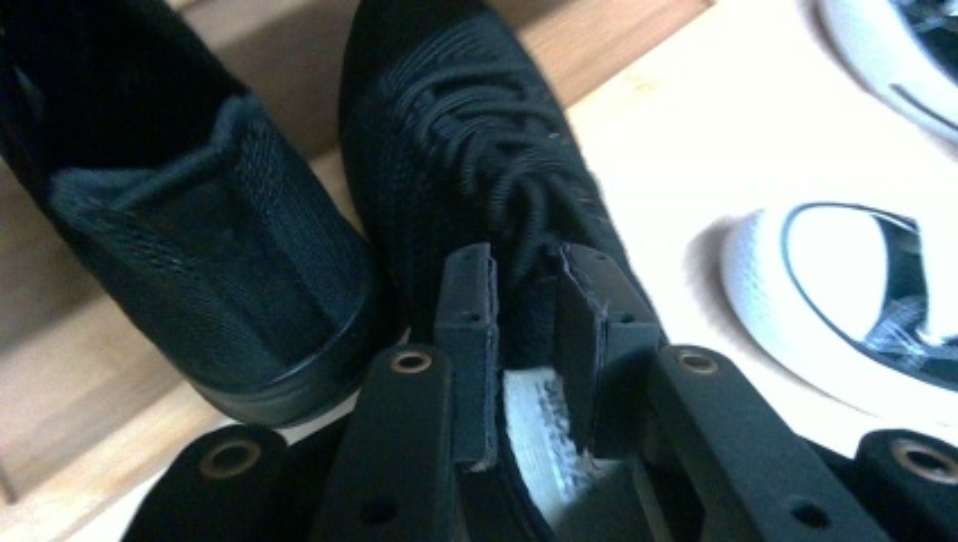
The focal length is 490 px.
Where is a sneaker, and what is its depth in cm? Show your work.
Location: (837, 287)
Opposite edges: (839, 204), (839, 398)
Size in pixels = 398 - 204 = 194 px
Actual size: about 8.4 cm
Distance from the camera = focal length * actual size / size in pixels = 490 * 8.4 / 194 = 21.2 cm
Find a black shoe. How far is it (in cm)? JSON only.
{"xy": [163, 175], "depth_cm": 10.2}
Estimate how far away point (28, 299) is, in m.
0.21
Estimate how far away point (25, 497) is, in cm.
17.9
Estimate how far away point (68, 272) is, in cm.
21.5
